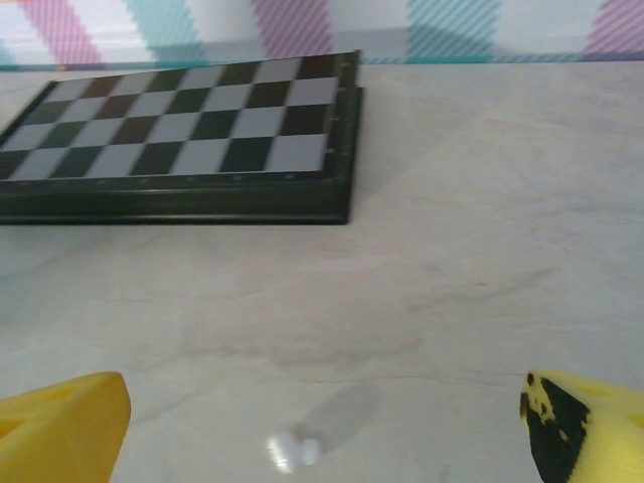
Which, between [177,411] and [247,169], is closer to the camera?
[177,411]

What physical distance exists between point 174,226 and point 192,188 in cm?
5.1

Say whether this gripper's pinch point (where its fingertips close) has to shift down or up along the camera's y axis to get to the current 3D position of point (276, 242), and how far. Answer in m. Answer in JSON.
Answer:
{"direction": "up", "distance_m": 0.036}

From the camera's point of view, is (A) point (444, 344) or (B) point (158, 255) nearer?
(A) point (444, 344)

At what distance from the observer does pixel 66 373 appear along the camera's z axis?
0.27 metres

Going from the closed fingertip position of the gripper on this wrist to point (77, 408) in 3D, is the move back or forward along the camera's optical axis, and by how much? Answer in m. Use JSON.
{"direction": "back", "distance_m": 0.017}

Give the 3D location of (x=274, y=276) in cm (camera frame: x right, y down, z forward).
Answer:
(-3.1, 2.4, 28.4)

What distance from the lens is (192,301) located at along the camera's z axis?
28.3 centimetres

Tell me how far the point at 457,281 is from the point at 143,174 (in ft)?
0.82

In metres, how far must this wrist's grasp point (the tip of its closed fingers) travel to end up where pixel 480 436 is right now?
0.15

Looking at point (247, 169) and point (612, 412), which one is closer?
point (612, 412)

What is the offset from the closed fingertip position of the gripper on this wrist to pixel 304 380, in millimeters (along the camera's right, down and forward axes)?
(-9, 47, 142)

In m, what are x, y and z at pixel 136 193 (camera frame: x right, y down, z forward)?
(-0.142, -0.039, 0.310)

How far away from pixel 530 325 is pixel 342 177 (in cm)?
14.9

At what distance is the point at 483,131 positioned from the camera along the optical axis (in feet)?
1.11

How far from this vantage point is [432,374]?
0.23 m

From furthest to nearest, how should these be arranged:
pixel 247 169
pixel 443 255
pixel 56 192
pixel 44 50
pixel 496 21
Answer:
1. pixel 44 50
2. pixel 496 21
3. pixel 56 192
4. pixel 247 169
5. pixel 443 255

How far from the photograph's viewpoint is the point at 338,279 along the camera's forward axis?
10.77 inches

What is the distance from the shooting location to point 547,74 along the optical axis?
0.37 metres

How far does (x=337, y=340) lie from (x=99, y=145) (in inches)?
10.89

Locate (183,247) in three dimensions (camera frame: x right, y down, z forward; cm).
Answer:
(-10.7, 0.3, 31.6)

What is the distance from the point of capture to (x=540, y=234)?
0.27 meters

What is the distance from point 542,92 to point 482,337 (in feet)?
0.84

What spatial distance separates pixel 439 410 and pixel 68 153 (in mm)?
364

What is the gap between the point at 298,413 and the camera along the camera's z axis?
0.735ft

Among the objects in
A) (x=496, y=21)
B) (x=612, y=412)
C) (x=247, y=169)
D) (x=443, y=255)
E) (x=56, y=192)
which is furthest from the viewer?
(x=496, y=21)

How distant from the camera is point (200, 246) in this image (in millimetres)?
314
